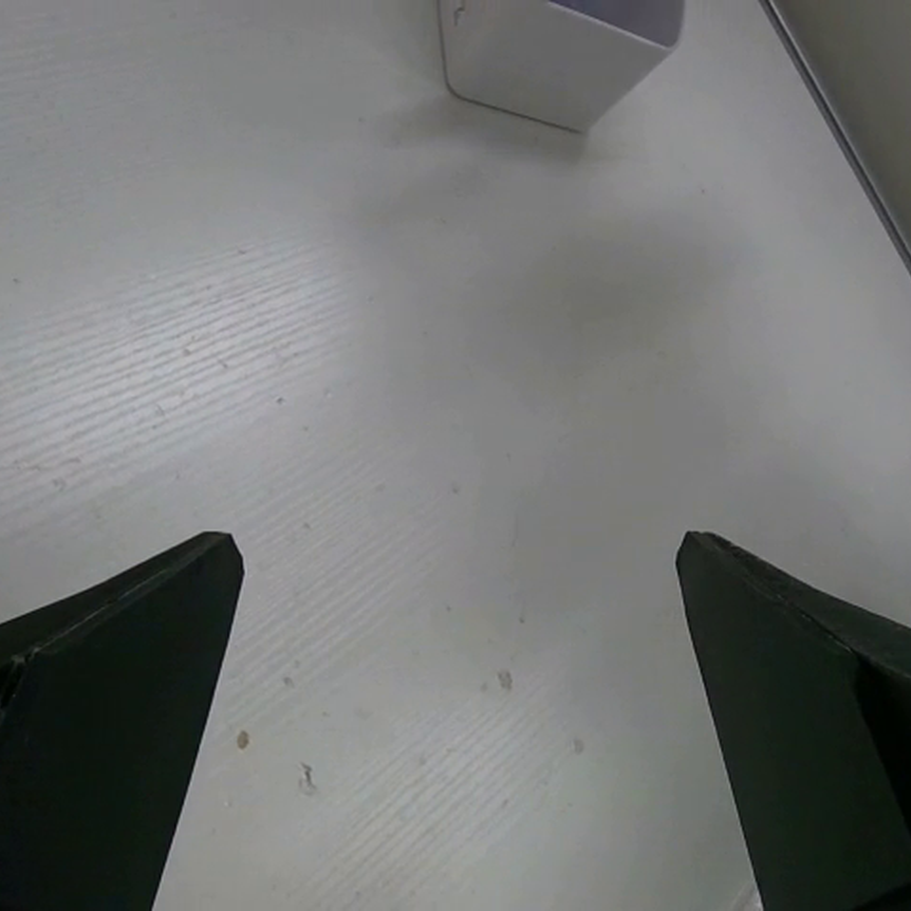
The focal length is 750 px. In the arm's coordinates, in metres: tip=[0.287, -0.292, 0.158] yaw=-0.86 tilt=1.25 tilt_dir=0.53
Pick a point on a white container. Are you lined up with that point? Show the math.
White container: at (553, 61)
Where the gripper would land if it went straight down: (277, 621)
Error right in the picture ≈ 0.099 m
Error up in the picture ≈ 0.266 m
Picture right, in the arm's axes = (cos(yaw), sin(yaw)) = (cos(-0.86), sin(-0.86)) = (0.652, -0.758)
Picture up, in the arm's axes = (-sin(yaw), cos(yaw)) = (0.758, 0.652)
Move = error right × picture right + error up × picture up = 0.099 × (0.652, -0.758) + 0.266 × (0.758, 0.652) = (0.266, 0.098) m
Target = tip + move = (0.287, -0.292) + (0.266, 0.098) = (0.553, -0.194) m
Length of the move = √(0.266² + 0.098²) = 0.283 m
Lined up (within 0.02 m)? 0.283 ≥ 0.02, so no
